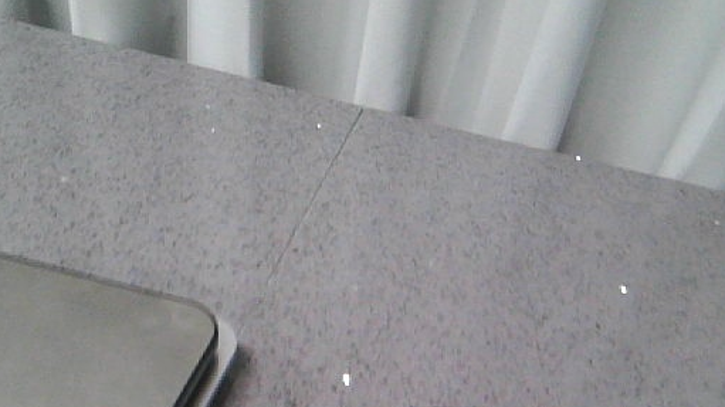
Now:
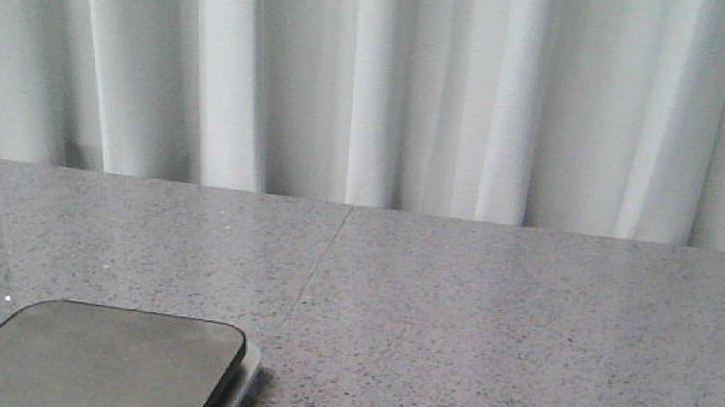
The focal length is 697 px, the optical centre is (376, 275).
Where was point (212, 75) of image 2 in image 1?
out of view
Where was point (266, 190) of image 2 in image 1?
[261, 76]
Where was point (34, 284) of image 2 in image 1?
out of view
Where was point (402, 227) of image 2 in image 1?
[417, 145]
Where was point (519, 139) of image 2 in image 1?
[570, 50]
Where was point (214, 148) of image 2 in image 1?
[203, 19]
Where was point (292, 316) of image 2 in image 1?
[280, 270]
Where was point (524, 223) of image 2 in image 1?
[559, 148]
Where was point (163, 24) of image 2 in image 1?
out of view
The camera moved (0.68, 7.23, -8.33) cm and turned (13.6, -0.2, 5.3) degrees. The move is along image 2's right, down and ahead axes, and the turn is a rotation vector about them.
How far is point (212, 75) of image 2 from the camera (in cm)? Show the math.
Match in image 1: out of view, so can't triangulate
Depth ≈ 68.1 cm
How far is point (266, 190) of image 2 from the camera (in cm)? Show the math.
Match in image 1: (261, 76)
Lens distortion: small
With the camera's turn undone = (261, 76) rotated by (-13.6, 0.2, -5.3) degrees = (258, 257)
Shift in y = 257 − 190 = 67 px
Pixels from centre = 257 − 275 = -18 px
Depth = (focal length × move down − pixels from centre × move ahead) ÷ shift = (697 × 7.23 − (-18) × (-8.33)) ÷ 67 = (5039.31 − 149.94) ÷ 67 = 4889.37 ÷ 67 = 73.0 cm
